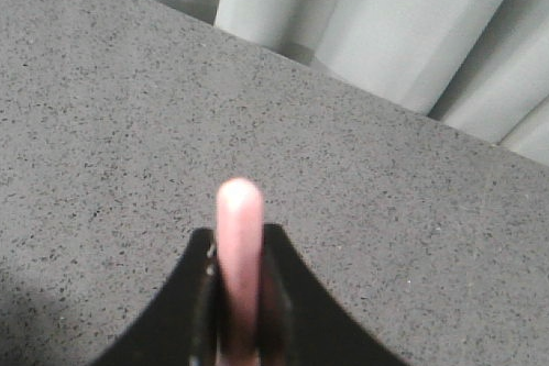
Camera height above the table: 29.6 centimeters
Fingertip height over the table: 18.6 centimeters
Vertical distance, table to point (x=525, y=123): 2.3 centimeters
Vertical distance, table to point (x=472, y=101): 2.5 centimeters
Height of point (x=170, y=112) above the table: 0.0 centimeters
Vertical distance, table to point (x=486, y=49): 5.9 centimeters
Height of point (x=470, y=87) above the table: 3.0 centimeters
